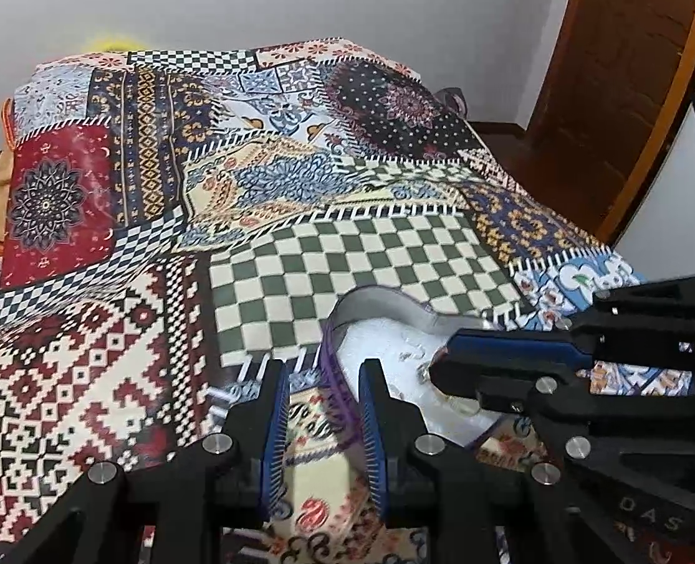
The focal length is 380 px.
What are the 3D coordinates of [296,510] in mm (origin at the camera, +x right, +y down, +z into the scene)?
(-21, 99, 143)

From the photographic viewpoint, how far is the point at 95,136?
0.383m

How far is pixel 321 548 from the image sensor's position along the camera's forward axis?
0.424 feet

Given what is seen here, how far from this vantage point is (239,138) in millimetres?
435

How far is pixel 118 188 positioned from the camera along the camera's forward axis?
39.0 centimetres

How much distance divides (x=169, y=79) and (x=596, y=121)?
1.894m

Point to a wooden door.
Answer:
(636,35)

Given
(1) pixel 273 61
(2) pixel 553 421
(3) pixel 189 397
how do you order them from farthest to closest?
(1) pixel 273 61 → (3) pixel 189 397 → (2) pixel 553 421

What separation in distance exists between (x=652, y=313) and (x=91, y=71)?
0.652 m

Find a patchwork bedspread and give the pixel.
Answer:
(263,197)

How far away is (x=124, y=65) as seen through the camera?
481 mm

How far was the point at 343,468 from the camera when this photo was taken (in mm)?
158

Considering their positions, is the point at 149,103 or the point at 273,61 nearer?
the point at 149,103

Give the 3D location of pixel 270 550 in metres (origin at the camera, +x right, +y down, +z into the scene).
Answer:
(-0.030, 0.113, 0.130)

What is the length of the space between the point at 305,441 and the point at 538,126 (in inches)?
88.34

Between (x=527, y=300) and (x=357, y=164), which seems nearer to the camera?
(x=527, y=300)

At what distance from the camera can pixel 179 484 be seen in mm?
64

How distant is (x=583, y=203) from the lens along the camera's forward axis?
167.9 cm

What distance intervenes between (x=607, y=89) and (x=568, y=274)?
1791 millimetres
